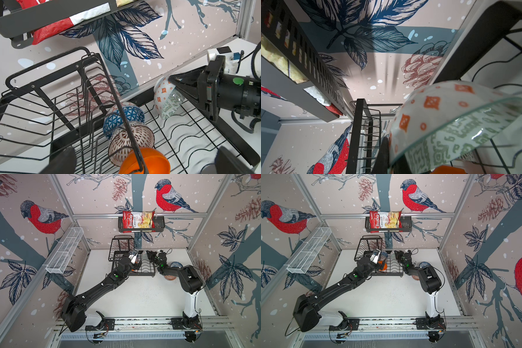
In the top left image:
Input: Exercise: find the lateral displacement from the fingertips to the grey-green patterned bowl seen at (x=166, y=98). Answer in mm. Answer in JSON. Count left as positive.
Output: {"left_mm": -50}
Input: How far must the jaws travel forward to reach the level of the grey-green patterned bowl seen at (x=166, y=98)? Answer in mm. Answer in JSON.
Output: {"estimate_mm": 183}
